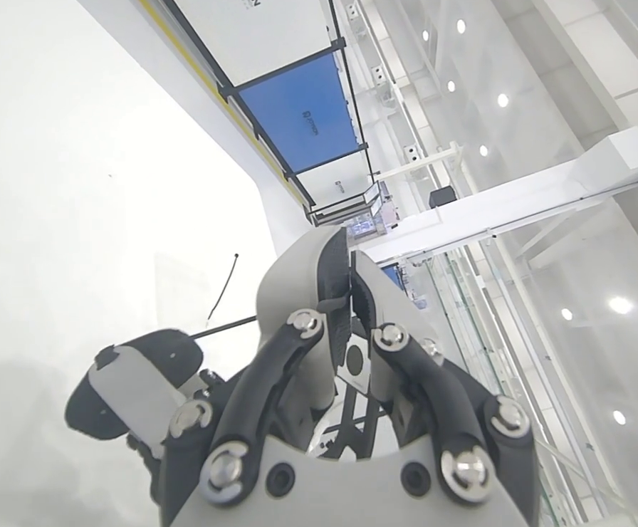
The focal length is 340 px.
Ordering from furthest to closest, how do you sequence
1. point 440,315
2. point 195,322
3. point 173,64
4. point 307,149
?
point 440,315, point 307,149, point 173,64, point 195,322

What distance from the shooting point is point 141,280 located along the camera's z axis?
1.120 feet

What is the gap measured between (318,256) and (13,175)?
0.874ft

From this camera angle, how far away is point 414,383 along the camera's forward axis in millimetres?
79

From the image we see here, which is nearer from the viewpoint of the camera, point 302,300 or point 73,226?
point 302,300

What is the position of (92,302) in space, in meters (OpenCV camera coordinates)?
(-0.184, 0.031, 0.281)

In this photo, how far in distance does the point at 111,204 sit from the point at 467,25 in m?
4.87

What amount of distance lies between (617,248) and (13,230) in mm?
4000

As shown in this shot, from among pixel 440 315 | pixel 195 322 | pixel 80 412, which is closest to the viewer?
pixel 80 412

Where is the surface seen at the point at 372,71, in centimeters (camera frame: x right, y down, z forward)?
(82.1, -293.2, 475.3)

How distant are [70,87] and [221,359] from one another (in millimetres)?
337

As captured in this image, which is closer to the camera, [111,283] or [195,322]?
[111,283]

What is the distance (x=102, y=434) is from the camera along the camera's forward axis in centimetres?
15.8

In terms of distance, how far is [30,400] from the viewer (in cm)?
21.4

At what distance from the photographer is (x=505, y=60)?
3317mm

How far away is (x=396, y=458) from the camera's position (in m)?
0.06

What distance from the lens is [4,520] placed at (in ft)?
0.59

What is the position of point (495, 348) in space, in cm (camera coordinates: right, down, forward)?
(271.1, 130.0, 481.7)

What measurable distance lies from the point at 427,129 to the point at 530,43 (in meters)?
1.94

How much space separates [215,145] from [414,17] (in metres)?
5.55

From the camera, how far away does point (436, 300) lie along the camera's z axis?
503.4cm

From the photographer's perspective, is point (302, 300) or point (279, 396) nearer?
point (279, 396)

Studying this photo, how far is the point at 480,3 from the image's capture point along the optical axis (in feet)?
11.08
